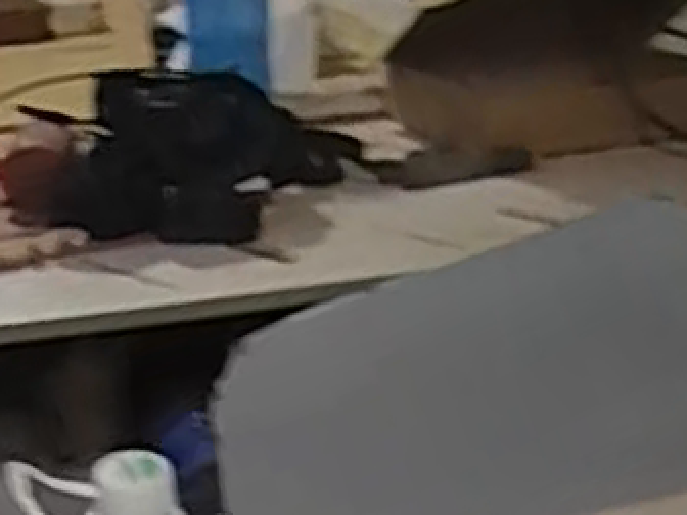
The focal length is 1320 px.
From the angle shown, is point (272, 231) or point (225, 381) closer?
point (225, 381)

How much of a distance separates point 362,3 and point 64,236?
5.106 ft

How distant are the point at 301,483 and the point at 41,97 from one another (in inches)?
21.13

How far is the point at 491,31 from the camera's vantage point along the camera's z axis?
1524 millimetres

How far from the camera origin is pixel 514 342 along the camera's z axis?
136.6 cm

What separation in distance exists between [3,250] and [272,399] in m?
0.321

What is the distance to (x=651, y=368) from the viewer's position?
145.5 cm

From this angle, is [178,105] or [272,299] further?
[178,105]

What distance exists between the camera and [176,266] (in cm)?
130.3

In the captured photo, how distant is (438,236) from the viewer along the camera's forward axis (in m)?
1.371

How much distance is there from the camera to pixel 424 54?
5.114 feet

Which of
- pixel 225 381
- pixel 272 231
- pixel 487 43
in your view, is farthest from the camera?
pixel 487 43

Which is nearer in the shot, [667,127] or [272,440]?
[272,440]

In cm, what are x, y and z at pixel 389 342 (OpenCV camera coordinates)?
(4.6, 8.4, 130.3)

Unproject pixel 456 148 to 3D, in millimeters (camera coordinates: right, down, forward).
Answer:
(140, -134, 1624)

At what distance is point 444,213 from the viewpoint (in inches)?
56.72

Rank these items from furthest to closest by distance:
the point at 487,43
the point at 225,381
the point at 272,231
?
the point at 487,43, the point at 272,231, the point at 225,381

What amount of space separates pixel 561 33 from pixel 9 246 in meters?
0.676

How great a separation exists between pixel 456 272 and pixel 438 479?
305 millimetres

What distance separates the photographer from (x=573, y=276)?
4.356 feet

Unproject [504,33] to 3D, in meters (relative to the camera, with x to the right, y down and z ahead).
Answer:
(0.185, -0.258, 1.528)

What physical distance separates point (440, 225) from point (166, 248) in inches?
11.62

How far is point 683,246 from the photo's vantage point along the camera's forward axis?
4.420ft
